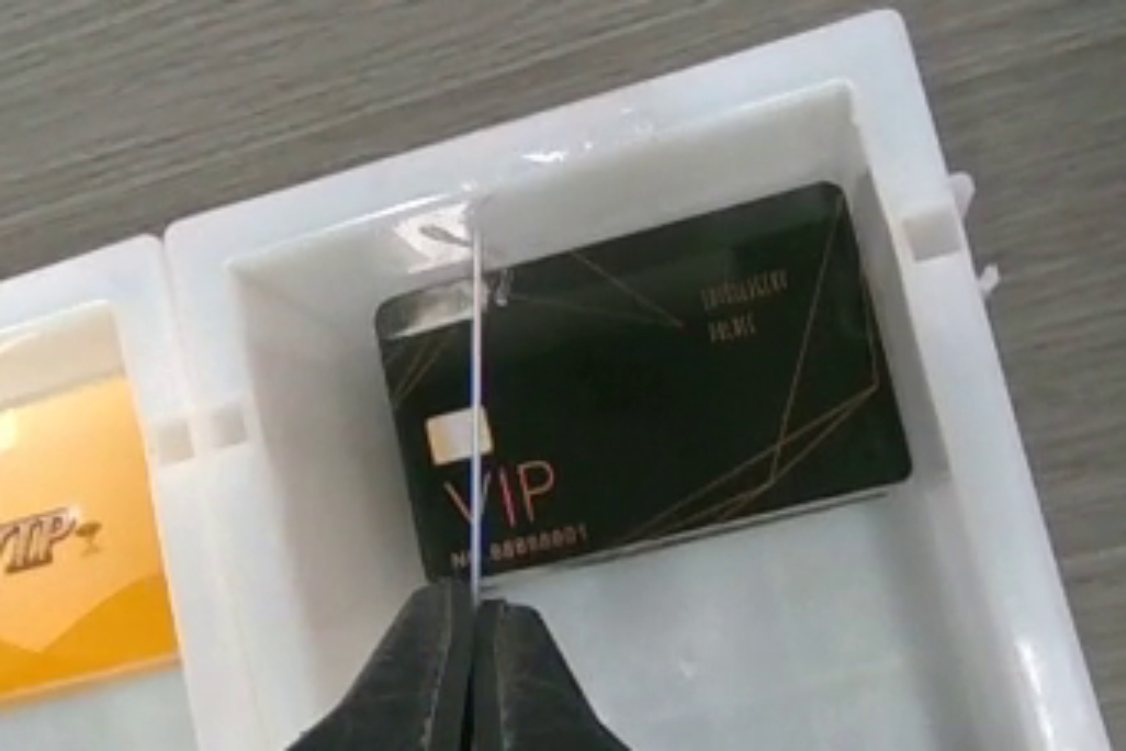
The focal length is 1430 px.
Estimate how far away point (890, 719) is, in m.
0.28
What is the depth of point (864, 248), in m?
0.24
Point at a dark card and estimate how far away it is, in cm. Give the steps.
Pixel: (686, 387)
Opposite edges: (601, 246), (673, 533)
Size in the image = √((673 − 601)² + (533 − 246)²) = 296 px
Actual size ≈ 5.2 cm
Depth = focal length × actual size / size in the image = 1430 × 5.2 / 296 = 25.1 cm
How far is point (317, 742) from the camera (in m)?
0.10
